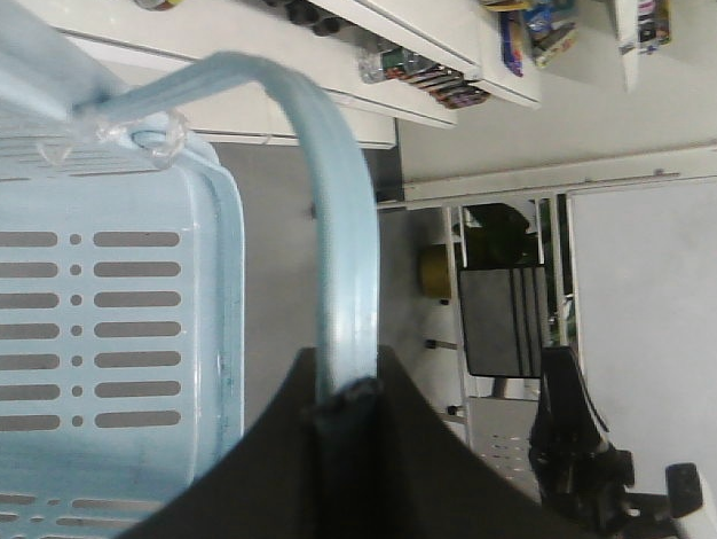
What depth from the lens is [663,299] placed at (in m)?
1.760

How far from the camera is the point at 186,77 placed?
0.127 metres

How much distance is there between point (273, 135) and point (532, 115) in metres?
1.165

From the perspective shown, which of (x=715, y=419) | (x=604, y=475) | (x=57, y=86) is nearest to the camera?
(x=57, y=86)

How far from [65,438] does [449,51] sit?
88.1cm

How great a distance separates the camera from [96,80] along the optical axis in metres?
0.153

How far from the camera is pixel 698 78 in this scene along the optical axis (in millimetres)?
1758

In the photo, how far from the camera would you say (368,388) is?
9.3cm

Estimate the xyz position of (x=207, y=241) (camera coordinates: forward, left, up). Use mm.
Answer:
(308, 83, 15)

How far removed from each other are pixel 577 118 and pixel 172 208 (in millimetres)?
2055

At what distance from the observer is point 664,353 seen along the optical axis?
1.786 m

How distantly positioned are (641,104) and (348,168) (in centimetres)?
206.3

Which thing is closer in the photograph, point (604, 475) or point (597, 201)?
point (604, 475)

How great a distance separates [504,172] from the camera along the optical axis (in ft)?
7.254

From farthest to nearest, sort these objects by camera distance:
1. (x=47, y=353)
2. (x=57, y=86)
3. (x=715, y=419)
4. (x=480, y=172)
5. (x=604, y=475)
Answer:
(x=480, y=172) → (x=715, y=419) → (x=604, y=475) → (x=47, y=353) → (x=57, y=86)

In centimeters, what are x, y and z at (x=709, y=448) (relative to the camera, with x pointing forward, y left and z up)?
(178.0, -106.5, -54.3)

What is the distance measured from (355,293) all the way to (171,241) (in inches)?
9.11

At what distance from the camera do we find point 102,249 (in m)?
0.298

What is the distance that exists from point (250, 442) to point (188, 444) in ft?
0.835

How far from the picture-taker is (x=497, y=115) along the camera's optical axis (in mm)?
2198

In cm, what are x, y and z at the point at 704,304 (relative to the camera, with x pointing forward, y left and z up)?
(171.5, -102.1, -10.2)

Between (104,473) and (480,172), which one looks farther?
(480,172)

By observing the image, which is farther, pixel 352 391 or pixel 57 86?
pixel 57 86
